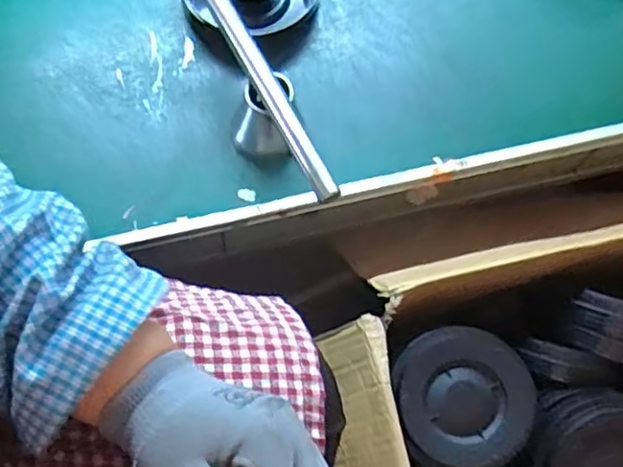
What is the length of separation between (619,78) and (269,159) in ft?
1.035

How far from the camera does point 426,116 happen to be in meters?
0.586

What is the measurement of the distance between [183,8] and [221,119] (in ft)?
0.395

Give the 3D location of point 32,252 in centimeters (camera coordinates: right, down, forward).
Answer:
(-14.2, 0.9, 31.4)

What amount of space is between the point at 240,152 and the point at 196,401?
0.293 m

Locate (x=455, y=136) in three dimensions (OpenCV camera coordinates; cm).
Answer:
(12.0, -8.0, 57.7)

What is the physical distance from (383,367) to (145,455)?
28.0 cm

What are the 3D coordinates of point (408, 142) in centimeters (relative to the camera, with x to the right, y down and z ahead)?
(8.1, -7.6, 57.5)

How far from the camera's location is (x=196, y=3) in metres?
0.606

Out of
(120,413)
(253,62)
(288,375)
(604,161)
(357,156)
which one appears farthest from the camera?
(604,161)

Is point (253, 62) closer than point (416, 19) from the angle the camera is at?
Yes

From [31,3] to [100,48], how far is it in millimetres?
84

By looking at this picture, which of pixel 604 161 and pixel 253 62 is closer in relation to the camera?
pixel 253 62

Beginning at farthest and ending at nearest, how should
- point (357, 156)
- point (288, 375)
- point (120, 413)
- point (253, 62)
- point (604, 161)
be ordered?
1. point (604, 161)
2. point (357, 156)
3. point (253, 62)
4. point (288, 375)
5. point (120, 413)

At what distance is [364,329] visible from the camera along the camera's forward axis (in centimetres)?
54.3

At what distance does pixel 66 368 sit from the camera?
0.287m

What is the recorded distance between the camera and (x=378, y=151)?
0.572 meters

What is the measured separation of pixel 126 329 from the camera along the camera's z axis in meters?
0.296

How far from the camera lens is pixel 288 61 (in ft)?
1.914

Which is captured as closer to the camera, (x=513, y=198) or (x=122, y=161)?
(x=122, y=161)

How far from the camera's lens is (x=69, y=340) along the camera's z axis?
0.290m

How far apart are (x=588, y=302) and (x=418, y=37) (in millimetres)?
280

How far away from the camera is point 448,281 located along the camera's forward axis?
1.861 feet
